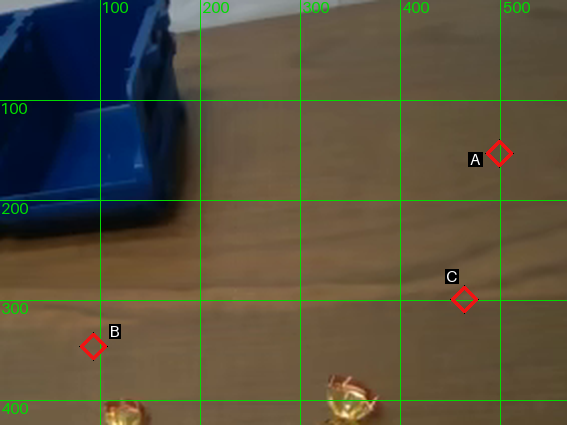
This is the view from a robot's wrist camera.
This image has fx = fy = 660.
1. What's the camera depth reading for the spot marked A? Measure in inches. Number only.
15.0
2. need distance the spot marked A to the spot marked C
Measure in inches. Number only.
4.5
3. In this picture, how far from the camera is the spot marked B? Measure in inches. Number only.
11.5
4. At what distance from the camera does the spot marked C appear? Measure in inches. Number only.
11.7
